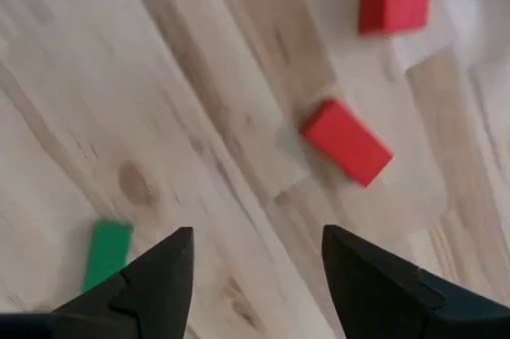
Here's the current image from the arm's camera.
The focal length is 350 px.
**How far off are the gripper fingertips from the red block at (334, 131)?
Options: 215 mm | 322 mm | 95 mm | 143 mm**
143 mm

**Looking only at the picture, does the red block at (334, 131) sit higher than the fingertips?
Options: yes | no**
yes

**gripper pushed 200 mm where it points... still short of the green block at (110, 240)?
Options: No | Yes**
No

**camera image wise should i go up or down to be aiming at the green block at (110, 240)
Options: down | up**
down

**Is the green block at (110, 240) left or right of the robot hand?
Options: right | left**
left

